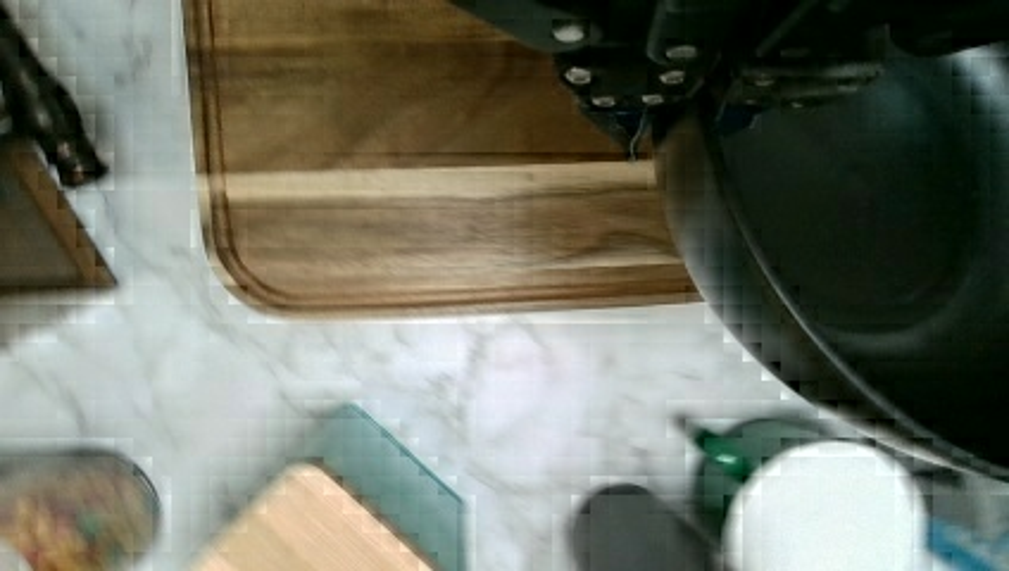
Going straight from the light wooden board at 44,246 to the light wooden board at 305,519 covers 0.227 m.
